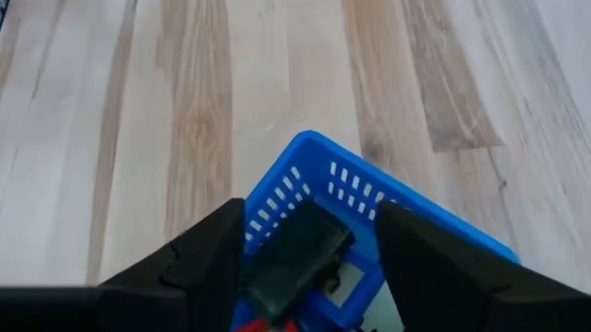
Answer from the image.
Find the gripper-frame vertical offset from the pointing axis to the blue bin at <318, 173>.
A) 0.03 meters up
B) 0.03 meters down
B

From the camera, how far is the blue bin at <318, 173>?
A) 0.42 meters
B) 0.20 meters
B

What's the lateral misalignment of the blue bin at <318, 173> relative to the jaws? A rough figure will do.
0.01 meters right

